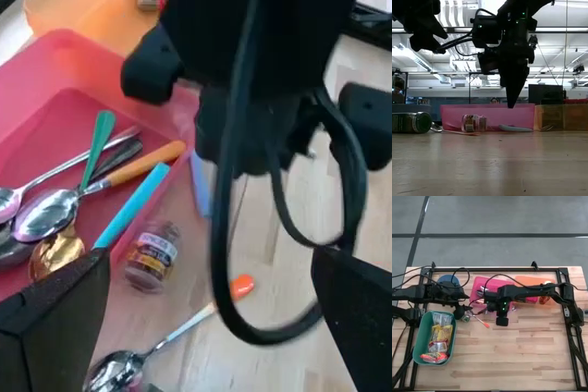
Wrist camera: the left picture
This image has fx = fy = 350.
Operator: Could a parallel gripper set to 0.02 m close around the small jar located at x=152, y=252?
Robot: no
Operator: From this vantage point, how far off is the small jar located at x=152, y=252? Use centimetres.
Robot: 28.1 cm
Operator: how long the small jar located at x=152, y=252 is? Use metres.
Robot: 0.061 m
